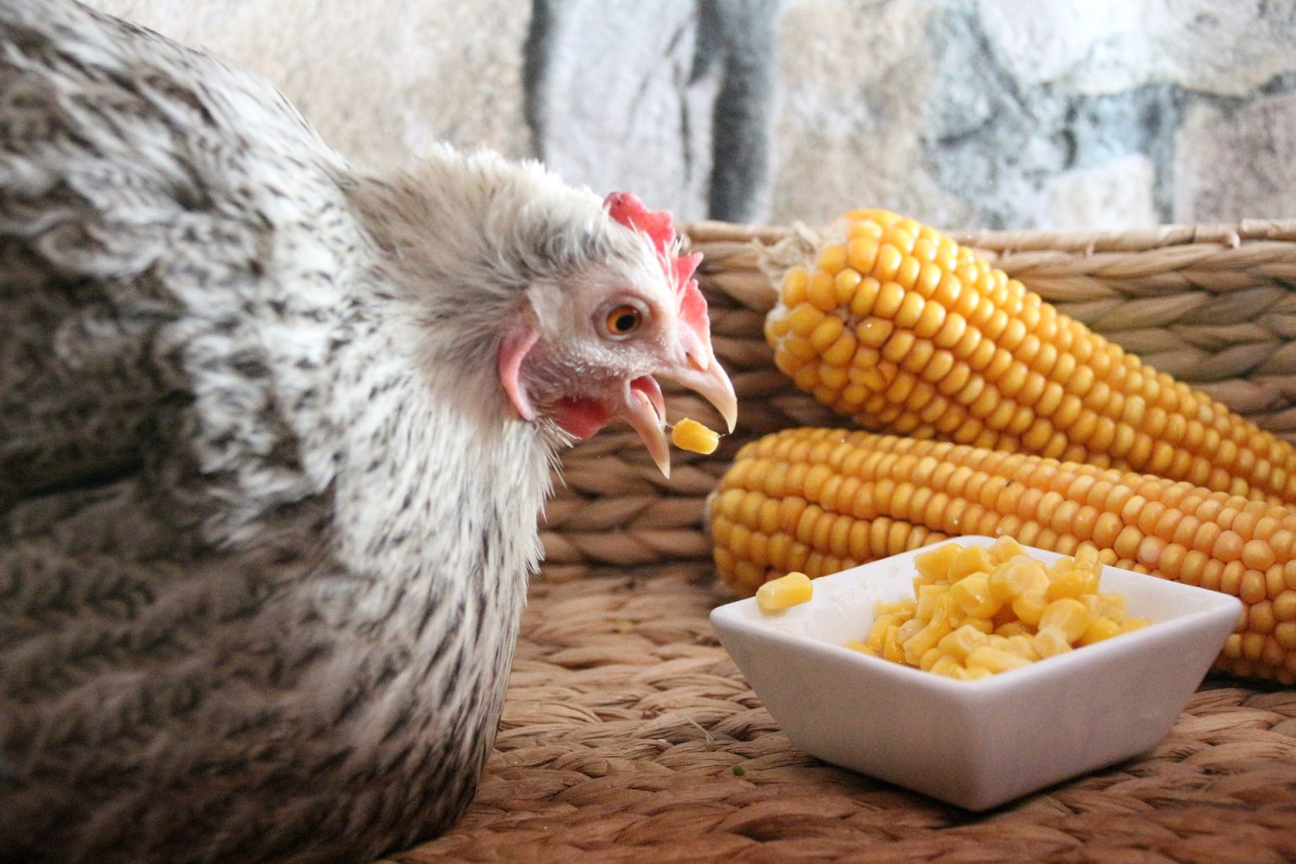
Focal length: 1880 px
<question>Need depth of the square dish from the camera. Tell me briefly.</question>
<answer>The camera sees the square dish at a depth of 0.370 meters.</answer>
